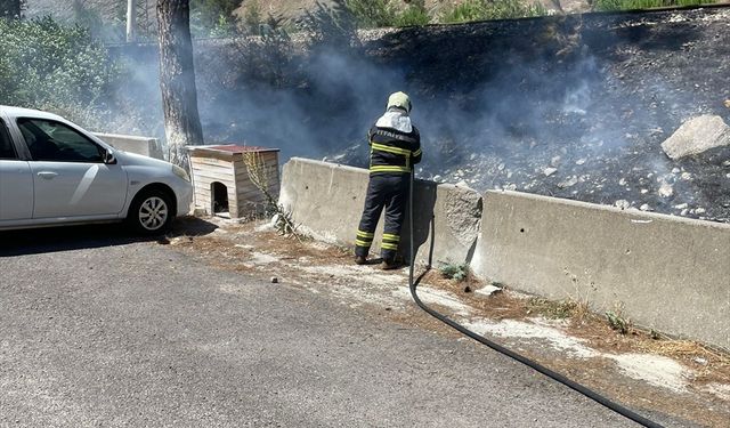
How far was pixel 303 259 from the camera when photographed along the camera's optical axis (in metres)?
8.14

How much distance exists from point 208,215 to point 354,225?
2.69 metres

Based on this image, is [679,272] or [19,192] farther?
[19,192]

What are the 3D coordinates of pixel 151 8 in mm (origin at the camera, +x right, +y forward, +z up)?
(-13365, 46688, 12830)

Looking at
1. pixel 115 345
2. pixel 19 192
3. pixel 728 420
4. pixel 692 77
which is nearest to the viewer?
pixel 728 420

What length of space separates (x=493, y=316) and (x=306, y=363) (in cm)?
191

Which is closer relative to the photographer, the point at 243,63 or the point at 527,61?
the point at 527,61

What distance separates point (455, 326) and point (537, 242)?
1.28 m

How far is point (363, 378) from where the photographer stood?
493cm

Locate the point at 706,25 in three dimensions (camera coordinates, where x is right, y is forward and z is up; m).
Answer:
(5.50, 12.04, 3.03)

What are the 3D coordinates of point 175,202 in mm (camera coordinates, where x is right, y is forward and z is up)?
(-2361, 9289, 142)

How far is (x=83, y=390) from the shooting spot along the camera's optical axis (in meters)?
4.60

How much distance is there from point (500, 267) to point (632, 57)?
6486mm

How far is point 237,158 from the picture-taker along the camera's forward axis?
962 centimetres

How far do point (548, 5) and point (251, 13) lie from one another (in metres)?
12.4

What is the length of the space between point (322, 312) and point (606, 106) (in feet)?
21.8

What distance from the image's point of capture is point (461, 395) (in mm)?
4695

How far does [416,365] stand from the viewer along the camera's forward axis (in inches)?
203

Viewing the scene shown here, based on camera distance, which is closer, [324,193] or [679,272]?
[679,272]

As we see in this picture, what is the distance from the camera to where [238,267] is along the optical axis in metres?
7.74

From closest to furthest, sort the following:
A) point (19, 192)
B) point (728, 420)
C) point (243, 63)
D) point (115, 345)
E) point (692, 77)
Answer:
point (728, 420)
point (115, 345)
point (19, 192)
point (692, 77)
point (243, 63)

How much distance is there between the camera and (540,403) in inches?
181

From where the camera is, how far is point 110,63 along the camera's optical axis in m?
18.6
